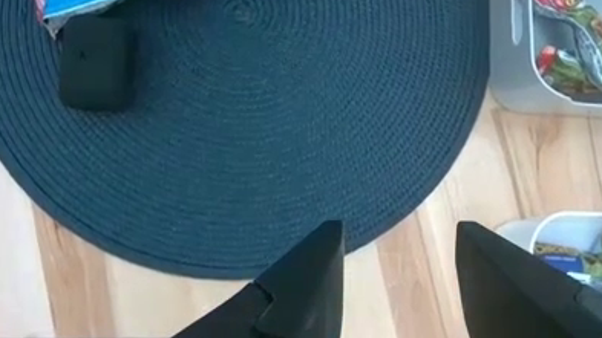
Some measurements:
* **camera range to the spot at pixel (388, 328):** 35.1 cm.
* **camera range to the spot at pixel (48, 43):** 36.1 cm.
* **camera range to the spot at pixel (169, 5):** 36.6 cm.
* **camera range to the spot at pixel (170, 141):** 35.7 cm.
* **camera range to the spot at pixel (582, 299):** 6.5 cm.
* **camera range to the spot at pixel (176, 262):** 35.0 cm.
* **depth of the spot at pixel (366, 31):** 36.7 cm.
